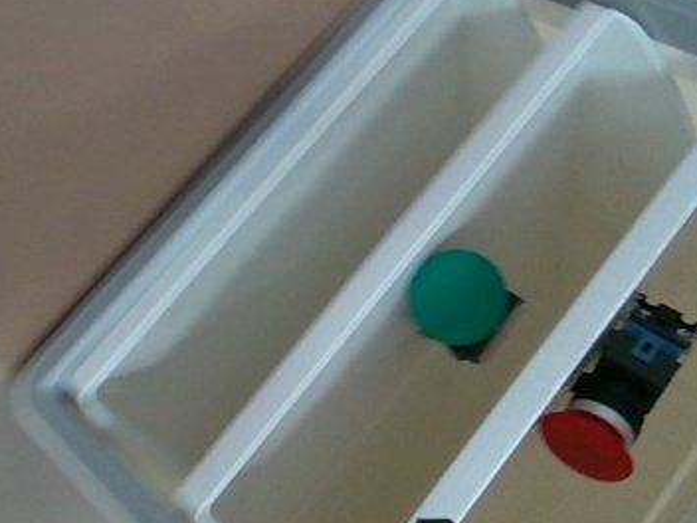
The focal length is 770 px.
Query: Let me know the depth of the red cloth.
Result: Not in frame.
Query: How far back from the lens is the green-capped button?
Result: Roughly 29.6 cm.
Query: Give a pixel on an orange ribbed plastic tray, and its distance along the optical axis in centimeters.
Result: No orange ribbed plastic tray visible.
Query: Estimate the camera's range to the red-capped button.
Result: Roughly 30.1 cm.
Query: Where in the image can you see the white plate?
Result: Not in view.
